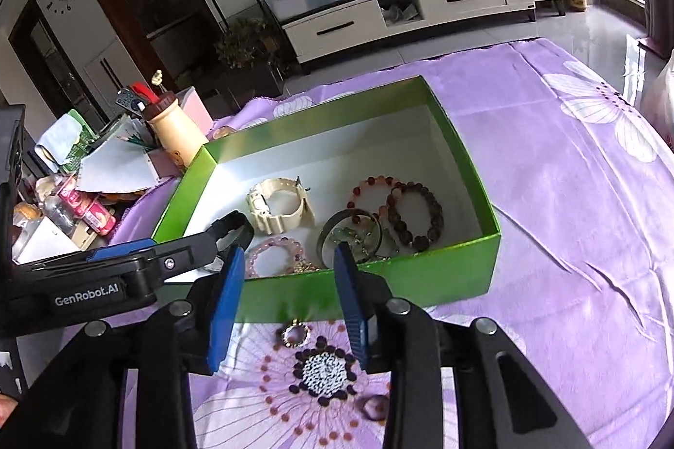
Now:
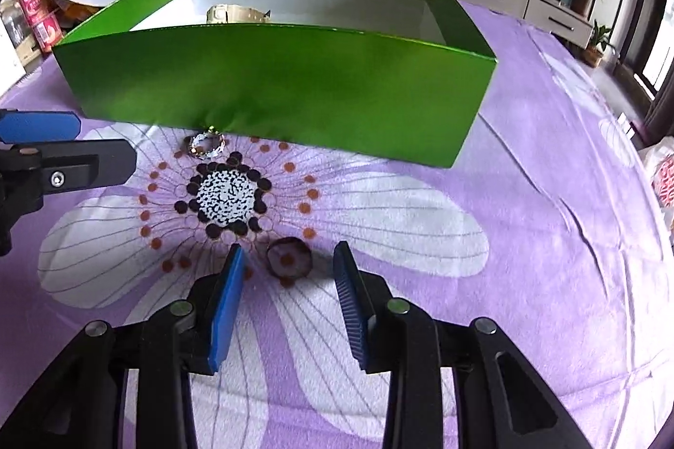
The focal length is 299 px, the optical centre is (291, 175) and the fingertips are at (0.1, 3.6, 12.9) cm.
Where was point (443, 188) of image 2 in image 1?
[483, 313]
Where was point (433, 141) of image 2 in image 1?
[470, 276]
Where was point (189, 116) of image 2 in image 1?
[272, 311]
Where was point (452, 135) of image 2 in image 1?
[483, 268]
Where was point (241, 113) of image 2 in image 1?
[313, 301]
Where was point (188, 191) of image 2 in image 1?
[295, 376]
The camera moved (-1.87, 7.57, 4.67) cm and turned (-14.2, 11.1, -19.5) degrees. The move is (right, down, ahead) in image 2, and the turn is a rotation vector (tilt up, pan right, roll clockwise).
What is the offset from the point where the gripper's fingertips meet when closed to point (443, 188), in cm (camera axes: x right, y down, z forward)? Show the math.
Match in image 1: (483, 313)
Lens distortion: too large to triangulate
Estimated depth ≈ 14.9 cm
Right of the camera ≈ 8.4 cm
Down from the camera ≈ 0.7 cm
Offset = (right, down, depth) − fingertips = (8.4, 0.7, 14.9) − (0.1, 3.6, 12.9) = (8.3, -2.9, 2.0) cm
Would the fingertips close on that exact spot? no
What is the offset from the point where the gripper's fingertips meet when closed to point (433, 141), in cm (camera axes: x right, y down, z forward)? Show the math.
Match in image 1: (470, 276)
Lens distortion: too large to triangulate
Estimated depth ≈ 14.3 cm
Right of the camera ≈ 7.5 cm
Down from the camera ≈ -1.8 cm
Offset = (right, down, depth) − fingertips = (7.5, -1.8, 14.3) − (0.1, 3.6, 12.9) = (7.4, -5.4, 1.4) cm
Would the fingertips close on that exact spot? no
